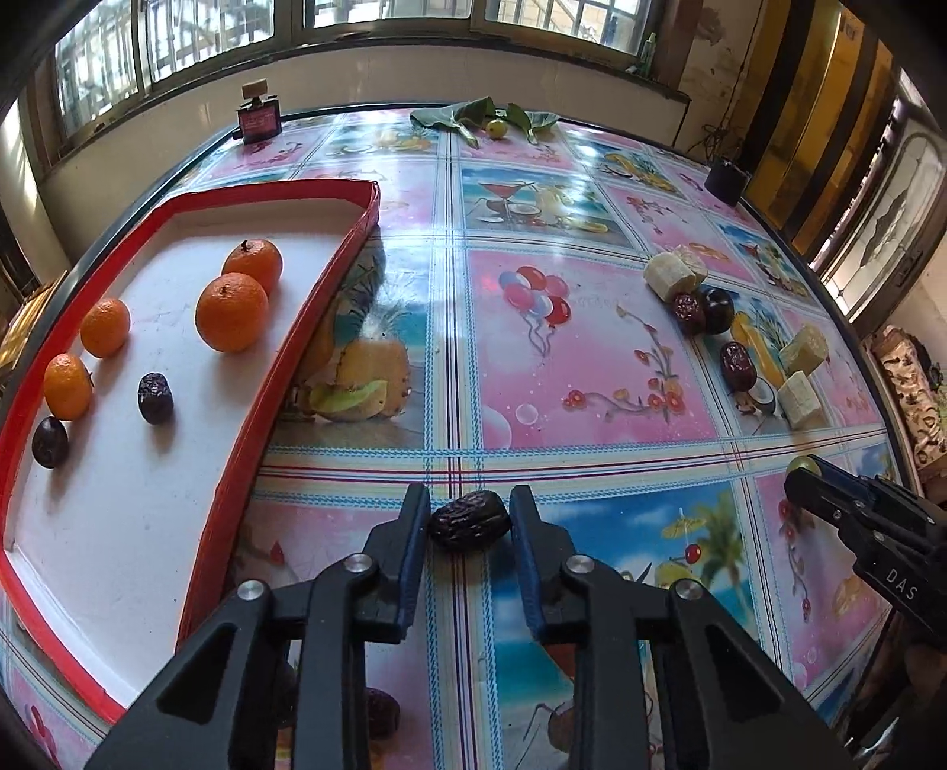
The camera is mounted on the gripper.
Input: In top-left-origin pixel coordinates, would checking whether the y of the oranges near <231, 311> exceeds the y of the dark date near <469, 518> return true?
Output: no
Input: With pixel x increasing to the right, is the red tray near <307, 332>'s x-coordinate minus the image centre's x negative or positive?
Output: negative
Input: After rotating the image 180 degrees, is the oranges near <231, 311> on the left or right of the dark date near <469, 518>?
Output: right
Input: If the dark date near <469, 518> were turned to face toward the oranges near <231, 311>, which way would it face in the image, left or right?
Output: left
